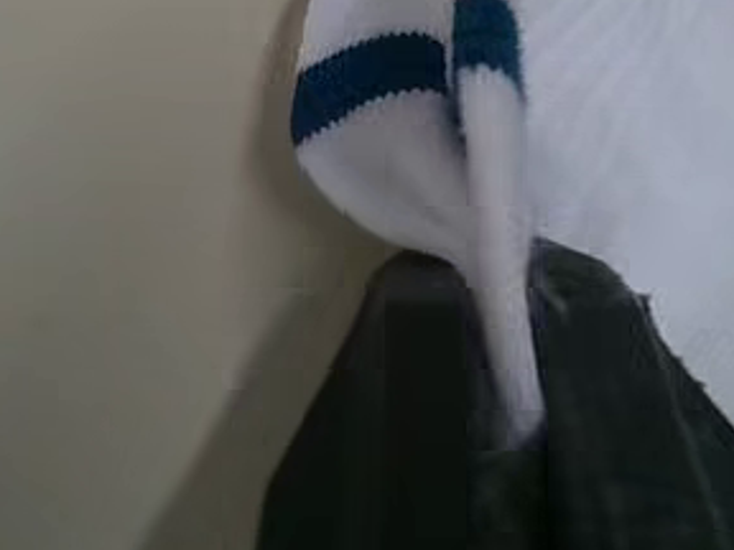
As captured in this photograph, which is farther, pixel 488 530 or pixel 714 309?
pixel 714 309

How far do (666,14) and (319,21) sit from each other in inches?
1.63

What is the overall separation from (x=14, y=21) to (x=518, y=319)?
0.06 meters

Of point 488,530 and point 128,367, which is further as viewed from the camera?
point 128,367

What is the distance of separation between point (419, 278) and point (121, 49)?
46 mm

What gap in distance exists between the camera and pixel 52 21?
0.11 m

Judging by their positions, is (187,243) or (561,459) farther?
(187,243)

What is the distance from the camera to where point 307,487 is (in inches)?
2.66

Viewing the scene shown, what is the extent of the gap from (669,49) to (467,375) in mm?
62

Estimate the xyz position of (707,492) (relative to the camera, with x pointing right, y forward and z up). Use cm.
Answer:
(2.1, 6.4, -1.3)

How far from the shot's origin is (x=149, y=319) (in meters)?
0.10

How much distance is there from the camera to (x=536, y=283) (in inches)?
3.02

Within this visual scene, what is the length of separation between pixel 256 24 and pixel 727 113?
0.182 ft

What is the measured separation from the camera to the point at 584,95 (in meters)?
0.11

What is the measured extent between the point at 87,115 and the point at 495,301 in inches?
1.94

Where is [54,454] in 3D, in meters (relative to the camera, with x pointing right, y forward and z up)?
(-0.027, 0.091, -0.016)

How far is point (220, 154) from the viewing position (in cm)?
10.4

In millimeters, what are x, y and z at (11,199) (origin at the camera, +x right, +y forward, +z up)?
(-34, 98, 7)

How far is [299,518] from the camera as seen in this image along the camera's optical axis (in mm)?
66

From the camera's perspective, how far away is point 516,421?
0.230ft

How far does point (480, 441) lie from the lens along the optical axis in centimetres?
6.8
